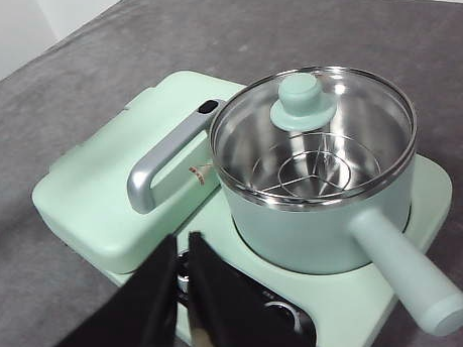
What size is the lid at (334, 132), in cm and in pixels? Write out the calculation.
Real span ≈ 15.3 cm
Endpoints: (213, 158), (414, 116)
Span in pixels = √((414 − 213)² + (158 − 116)²) = 205 px
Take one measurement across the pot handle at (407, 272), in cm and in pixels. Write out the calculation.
Real span ≈ 2.7 cm
Endpoints: (393, 287), (424, 255)
Span in pixels = √((424 − 393)² + (287 − 255)²) = 45 px
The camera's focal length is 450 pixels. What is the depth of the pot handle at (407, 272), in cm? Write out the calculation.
Depth = focal length × real span ÷ span in pixels = 450 × 2.7 ÷ 45 = 27.0 cm
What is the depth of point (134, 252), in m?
0.40
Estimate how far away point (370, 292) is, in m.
0.34
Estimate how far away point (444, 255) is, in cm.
40.2
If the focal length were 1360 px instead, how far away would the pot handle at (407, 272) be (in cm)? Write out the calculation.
Depth = focal length × real span ÷ span in pixels = 1360 × 2.7 ÷ 45 = 81.6 cm
